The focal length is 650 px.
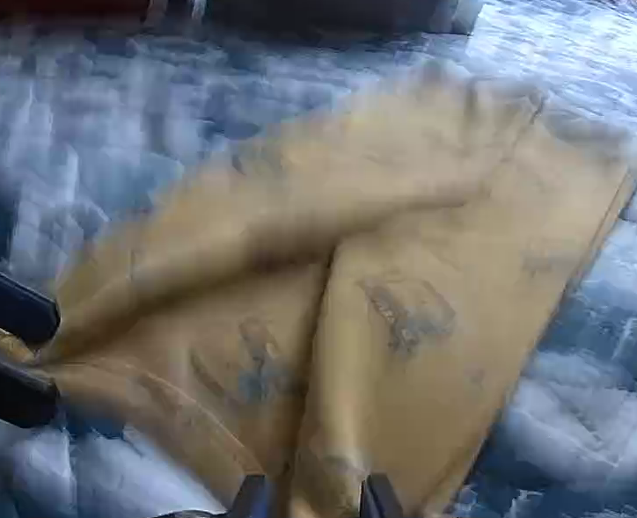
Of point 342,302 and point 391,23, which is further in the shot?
point 391,23

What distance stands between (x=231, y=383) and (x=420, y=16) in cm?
44.9

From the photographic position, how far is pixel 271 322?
20.8cm

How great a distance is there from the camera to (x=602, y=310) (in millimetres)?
245

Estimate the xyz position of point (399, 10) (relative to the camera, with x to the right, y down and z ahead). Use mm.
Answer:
(69, -215, 536)

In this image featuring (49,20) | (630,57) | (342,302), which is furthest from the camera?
(630,57)

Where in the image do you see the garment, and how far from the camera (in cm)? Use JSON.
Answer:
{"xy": [412, 237], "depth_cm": 25.0}

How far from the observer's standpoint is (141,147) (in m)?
0.305

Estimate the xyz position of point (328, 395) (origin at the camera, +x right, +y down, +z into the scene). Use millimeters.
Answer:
(3, 37, 176)

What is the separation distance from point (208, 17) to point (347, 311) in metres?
0.441

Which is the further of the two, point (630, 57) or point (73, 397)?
point (630, 57)

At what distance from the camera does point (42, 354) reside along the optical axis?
0.632ft

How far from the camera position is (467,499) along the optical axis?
0.165m

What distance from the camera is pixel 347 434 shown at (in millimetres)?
166

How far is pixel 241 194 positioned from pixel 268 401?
0.112 meters

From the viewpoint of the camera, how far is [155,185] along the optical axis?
27.6 cm

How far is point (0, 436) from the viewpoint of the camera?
0.543ft

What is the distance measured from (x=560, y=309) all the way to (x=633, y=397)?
4.8 cm
